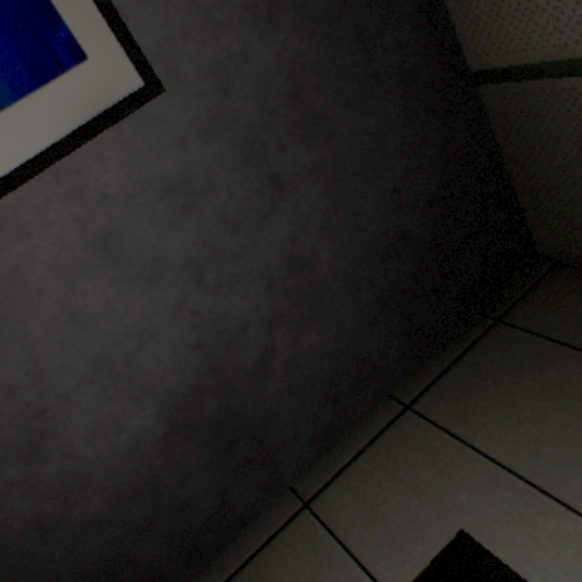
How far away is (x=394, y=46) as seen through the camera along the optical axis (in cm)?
187

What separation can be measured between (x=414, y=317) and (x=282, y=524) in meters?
0.85

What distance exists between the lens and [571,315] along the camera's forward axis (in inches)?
82.5

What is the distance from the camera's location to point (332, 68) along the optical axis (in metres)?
1.79

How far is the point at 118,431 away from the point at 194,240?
1.98ft

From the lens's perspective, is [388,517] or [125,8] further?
[388,517]

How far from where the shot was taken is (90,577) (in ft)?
5.93

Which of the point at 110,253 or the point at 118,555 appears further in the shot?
the point at 118,555

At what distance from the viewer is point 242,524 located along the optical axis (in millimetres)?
2037

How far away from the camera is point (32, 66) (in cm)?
138

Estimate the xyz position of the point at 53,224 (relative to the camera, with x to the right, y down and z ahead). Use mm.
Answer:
(-623, -178, 1506)

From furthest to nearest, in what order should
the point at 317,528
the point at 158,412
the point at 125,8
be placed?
the point at 317,528 > the point at 158,412 > the point at 125,8

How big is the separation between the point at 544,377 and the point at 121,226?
141 cm

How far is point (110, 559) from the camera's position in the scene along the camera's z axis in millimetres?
1826

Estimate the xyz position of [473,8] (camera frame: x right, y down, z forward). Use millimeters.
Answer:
(585, -915, 1856)

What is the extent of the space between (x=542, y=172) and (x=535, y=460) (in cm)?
100

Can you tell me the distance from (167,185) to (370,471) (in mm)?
1136

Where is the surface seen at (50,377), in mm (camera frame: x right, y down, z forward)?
(-662, 235, 1601)

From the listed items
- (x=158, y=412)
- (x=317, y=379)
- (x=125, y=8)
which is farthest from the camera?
(x=317, y=379)

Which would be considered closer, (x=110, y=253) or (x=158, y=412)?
(x=110, y=253)

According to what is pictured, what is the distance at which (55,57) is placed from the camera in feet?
4.60

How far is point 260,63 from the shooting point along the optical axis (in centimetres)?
167

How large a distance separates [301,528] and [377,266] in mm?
898
